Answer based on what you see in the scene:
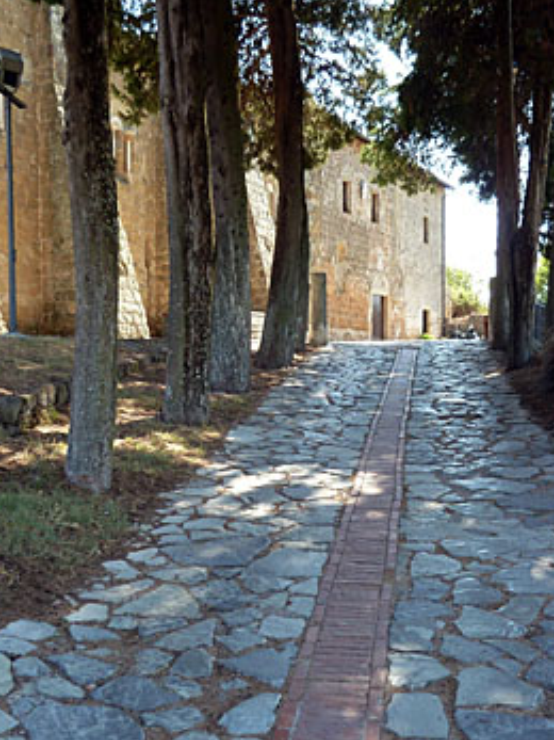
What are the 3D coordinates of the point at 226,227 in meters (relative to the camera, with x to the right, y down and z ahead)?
(-0.63, -1.80, 12.25)

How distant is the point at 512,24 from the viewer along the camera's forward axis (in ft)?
46.7

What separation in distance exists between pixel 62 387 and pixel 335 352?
9588 mm

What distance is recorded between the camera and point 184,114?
31.6 ft

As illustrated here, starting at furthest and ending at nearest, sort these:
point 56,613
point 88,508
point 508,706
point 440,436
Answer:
1. point 440,436
2. point 88,508
3. point 56,613
4. point 508,706

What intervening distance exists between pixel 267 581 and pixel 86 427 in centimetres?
237

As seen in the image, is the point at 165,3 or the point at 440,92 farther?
the point at 440,92

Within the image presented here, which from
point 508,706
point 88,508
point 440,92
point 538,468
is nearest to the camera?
point 508,706

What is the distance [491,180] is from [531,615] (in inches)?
626

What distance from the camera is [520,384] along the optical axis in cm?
1303

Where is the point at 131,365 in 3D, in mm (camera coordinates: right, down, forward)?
(-2000, -40, 13073)

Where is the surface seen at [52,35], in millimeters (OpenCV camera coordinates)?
(-4231, -6283, 18712)

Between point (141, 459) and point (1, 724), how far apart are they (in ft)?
15.3

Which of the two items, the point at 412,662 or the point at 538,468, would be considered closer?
the point at 412,662

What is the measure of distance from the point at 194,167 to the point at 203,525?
435cm

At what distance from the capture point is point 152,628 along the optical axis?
15.7 ft

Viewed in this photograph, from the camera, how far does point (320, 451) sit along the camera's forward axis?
9540 mm

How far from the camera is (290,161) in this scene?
50.1ft

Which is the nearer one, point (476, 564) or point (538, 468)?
point (476, 564)

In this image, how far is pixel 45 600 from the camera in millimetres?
5094

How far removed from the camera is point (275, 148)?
16.3m

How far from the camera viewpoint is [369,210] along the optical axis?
117 ft

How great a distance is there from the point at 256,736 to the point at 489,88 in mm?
14629
